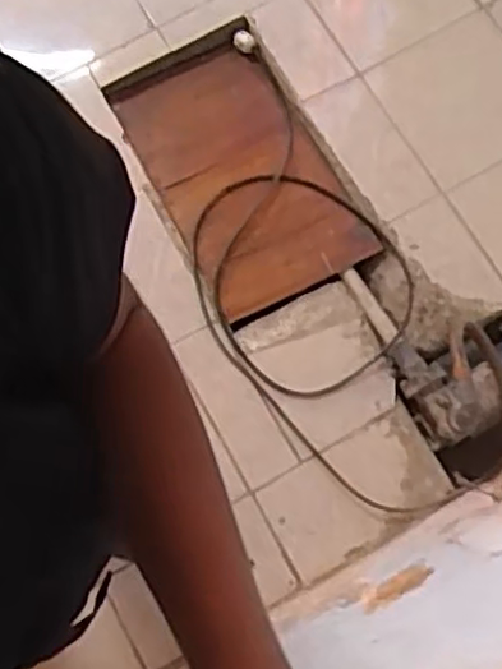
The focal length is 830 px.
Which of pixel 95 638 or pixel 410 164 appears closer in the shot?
pixel 95 638

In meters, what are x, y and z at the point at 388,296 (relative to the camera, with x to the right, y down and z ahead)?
(0.255, -0.072, 1.563)

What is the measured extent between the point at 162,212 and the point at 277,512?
58.6 centimetres

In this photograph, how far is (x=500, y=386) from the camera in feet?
5.103

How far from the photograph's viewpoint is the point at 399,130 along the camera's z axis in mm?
1611

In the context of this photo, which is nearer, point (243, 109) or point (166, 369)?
point (166, 369)

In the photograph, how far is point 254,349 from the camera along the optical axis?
1.523 m

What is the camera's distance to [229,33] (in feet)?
5.426

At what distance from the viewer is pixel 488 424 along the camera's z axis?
1.545 meters

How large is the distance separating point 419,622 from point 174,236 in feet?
2.824

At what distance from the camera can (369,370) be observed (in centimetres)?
152.0

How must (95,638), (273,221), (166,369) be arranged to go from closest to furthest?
(166,369)
(95,638)
(273,221)

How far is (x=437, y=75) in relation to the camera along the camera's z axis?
160.8cm

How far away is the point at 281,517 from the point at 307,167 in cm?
66.1

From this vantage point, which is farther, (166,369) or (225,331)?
(225,331)

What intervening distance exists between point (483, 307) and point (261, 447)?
1.574 ft

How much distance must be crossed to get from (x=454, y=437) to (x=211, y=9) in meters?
0.948

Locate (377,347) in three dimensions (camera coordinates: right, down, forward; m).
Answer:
(0.227, 0.022, 1.526)

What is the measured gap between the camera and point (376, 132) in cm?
161.8

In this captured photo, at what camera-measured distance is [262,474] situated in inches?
58.52

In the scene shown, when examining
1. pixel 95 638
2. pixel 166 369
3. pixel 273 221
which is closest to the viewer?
pixel 166 369

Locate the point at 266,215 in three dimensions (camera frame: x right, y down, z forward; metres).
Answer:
(0.029, -0.230, 1.588)

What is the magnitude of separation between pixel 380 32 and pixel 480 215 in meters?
0.586
